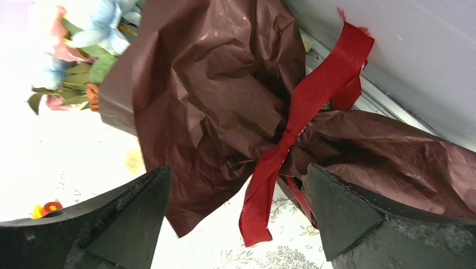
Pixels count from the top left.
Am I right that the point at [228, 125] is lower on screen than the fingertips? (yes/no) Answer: no
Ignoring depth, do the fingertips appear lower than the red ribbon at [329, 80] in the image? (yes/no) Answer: yes
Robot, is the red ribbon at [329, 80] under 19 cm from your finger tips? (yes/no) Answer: yes
